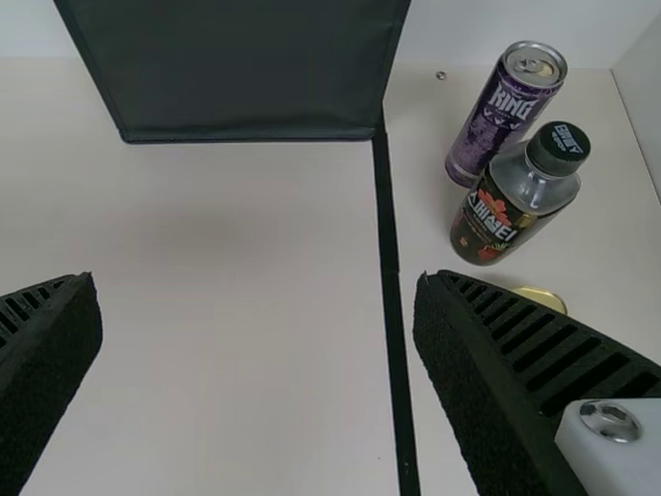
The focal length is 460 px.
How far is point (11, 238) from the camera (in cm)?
47.8
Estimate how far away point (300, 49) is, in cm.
42.5
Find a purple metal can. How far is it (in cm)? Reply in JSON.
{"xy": [527, 76], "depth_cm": 38.3}
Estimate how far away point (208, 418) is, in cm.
40.7
